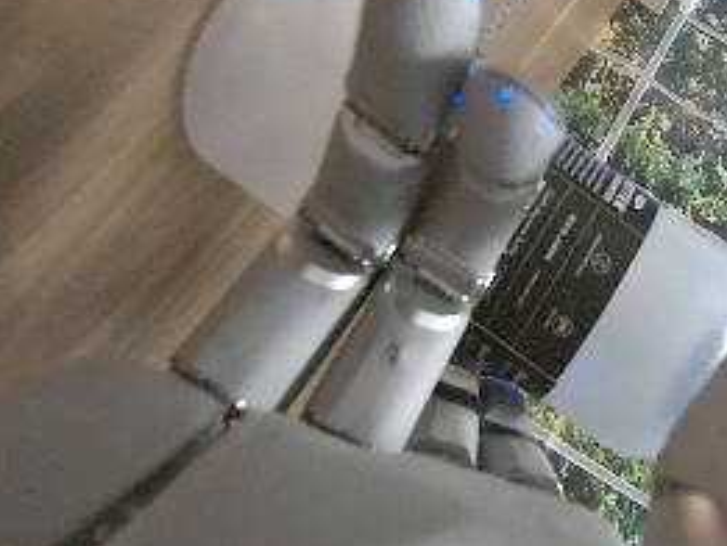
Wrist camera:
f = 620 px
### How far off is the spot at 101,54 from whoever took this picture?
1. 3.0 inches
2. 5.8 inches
2

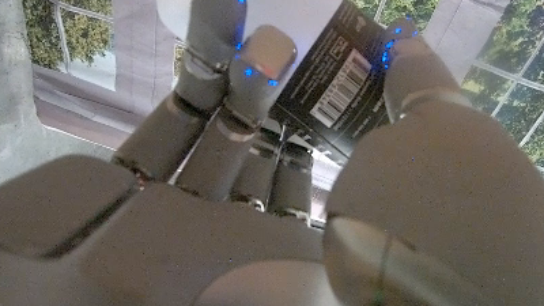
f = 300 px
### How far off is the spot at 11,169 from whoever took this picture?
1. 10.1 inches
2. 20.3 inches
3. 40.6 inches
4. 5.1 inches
3

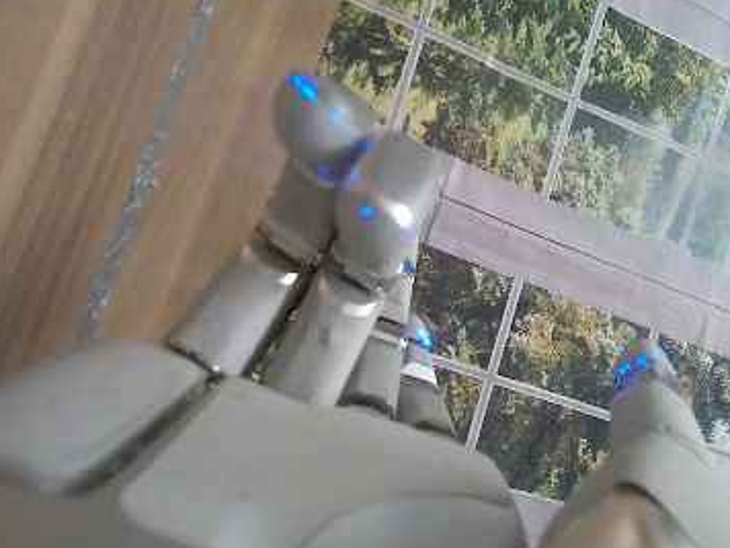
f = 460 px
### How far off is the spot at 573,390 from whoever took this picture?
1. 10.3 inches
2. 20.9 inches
2

